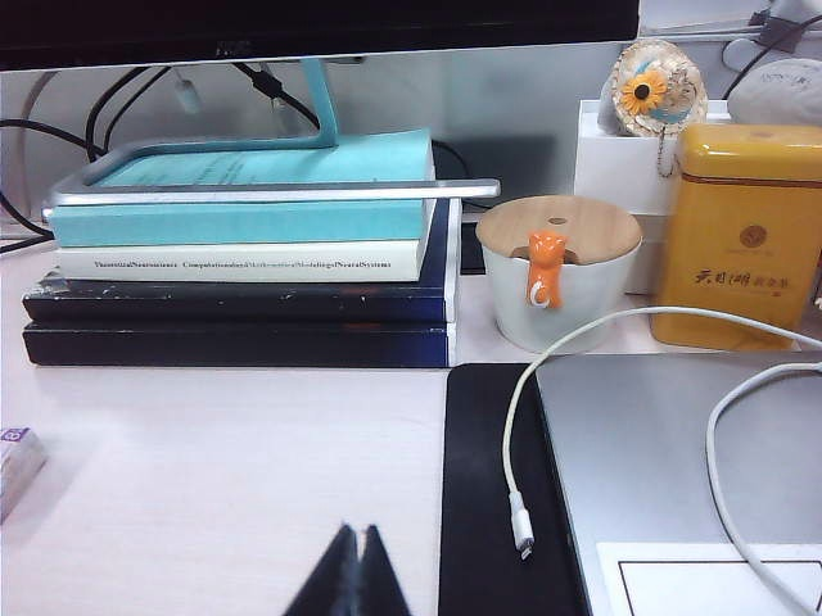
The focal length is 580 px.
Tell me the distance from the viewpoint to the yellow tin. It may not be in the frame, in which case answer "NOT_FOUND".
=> ~34.6 cm
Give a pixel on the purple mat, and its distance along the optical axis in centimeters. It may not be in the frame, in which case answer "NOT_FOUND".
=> NOT_FOUND
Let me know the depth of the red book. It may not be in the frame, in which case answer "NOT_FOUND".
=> NOT_FOUND
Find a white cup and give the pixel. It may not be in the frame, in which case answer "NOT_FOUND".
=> [558, 272]
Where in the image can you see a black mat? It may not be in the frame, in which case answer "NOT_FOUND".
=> [495, 501]
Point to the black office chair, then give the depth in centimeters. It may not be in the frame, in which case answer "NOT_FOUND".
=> NOT_FOUND
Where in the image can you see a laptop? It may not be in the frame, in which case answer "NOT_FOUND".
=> [681, 475]
